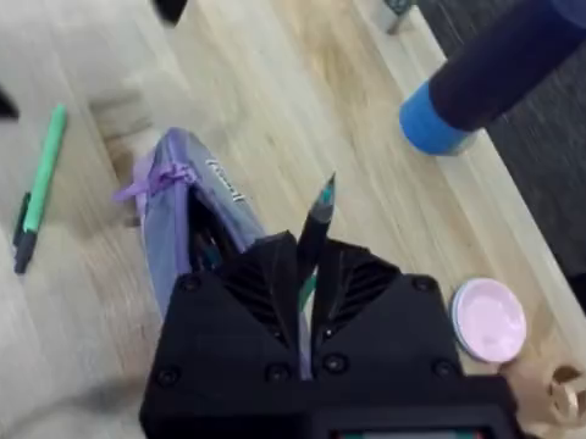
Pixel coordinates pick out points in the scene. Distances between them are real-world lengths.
A straight line from point (507, 244) to point (475, 79) would be one hundred ninety-three millimetres long.
Point (159, 71) and point (225, 79) sit about sixty-three millimetres from each other.
The distance separating point (385, 99) and point (580, 185) is roughly one thousand six hundred twenty-seven millimetres.
Of point (580, 185) and point (208, 178), the camera is farther from point (580, 185).
From where the picture was taken, point (385, 99) is about four hundred ninety-five millimetres away.
From the lens, point (507, 244) is about four hundred eighty-eight millimetres away.
The scene depth at point (475, 79) is three hundred ninety-four millimetres.
From the lens, point (225, 79) is about four hundred forty-three millimetres away.
